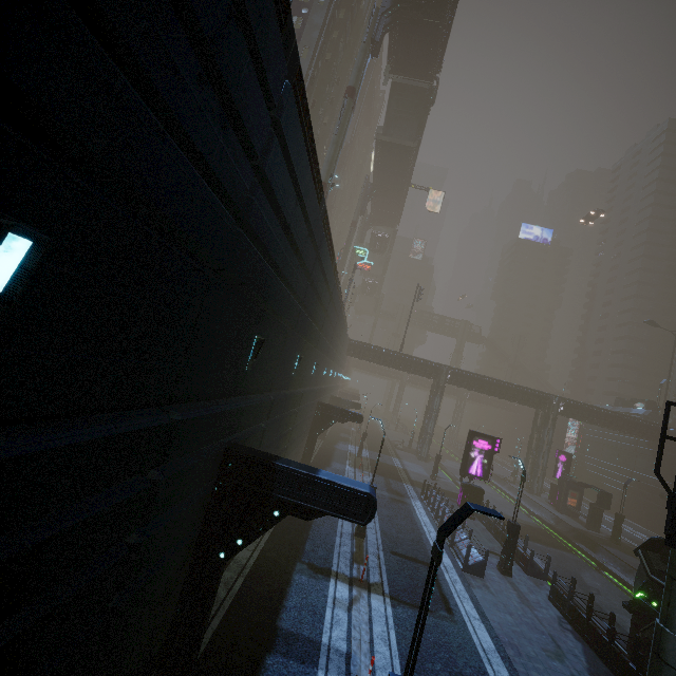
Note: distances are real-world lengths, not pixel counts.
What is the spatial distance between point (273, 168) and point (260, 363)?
507cm

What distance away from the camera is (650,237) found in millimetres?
72000

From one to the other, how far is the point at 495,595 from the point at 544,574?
4.91 meters

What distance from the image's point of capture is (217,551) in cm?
758

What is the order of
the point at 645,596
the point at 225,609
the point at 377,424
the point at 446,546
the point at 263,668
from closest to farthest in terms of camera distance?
the point at 263,668 → the point at 225,609 → the point at 645,596 → the point at 446,546 → the point at 377,424

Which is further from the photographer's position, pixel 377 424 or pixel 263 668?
pixel 377 424

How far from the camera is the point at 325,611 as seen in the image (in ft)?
35.0

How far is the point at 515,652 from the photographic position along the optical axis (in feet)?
37.0

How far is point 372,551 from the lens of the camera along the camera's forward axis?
1531 cm

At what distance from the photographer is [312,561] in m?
13.2

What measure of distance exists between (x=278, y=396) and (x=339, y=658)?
7.44 meters

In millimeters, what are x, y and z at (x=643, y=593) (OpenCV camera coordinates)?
(11605, 9681, 12828)

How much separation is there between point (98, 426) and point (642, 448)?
190ft

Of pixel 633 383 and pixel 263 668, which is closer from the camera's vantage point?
pixel 263 668

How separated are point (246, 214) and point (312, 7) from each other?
40353 mm

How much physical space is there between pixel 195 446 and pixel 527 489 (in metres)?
48.5

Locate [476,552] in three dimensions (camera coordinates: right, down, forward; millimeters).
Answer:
(6572, 10170, 15992)

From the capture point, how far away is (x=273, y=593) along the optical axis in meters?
10.8

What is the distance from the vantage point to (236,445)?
801cm

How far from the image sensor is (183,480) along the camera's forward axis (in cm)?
599

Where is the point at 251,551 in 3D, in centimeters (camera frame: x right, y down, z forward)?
(-323, 802, 1267)

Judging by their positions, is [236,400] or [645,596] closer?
[236,400]

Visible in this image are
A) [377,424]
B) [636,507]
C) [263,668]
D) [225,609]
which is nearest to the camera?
[263,668]
